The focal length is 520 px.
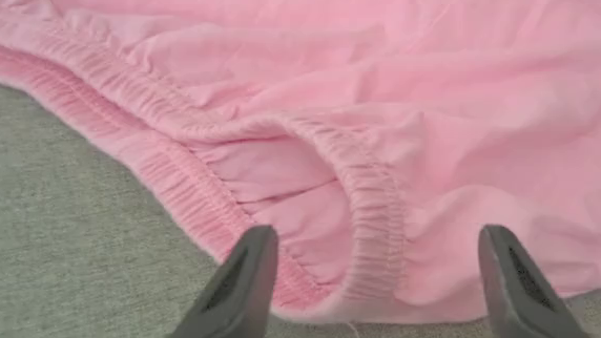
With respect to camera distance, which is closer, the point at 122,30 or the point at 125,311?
the point at 125,311

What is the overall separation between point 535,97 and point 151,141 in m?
0.152

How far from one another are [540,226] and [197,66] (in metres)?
0.149

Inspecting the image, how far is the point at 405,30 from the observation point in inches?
9.67

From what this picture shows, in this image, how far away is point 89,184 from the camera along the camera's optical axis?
0.639ft

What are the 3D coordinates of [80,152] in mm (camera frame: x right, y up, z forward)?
(-79, 5, 205)

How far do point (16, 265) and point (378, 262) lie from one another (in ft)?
0.365

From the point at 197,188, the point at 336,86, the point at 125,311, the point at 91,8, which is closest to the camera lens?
the point at 125,311

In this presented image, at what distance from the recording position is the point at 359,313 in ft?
0.499

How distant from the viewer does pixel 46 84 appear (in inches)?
8.59

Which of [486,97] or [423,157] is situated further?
[486,97]

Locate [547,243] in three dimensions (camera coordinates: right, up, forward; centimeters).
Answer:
(8.7, -2.6, 16.8)

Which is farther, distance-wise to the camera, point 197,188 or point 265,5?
point 265,5

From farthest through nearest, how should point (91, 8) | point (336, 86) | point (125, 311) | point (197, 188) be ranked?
point (91, 8) > point (336, 86) > point (197, 188) > point (125, 311)

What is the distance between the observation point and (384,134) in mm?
178

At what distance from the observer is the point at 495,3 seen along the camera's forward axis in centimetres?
24.9

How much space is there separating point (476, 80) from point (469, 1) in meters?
0.055

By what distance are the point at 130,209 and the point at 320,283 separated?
0.235ft

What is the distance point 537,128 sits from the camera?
0.648ft

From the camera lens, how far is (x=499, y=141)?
18.9cm

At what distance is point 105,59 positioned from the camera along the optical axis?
0.711 ft

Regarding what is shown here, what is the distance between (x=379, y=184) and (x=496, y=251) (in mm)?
59

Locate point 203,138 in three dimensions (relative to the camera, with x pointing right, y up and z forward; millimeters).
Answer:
(-33, 10, 189)
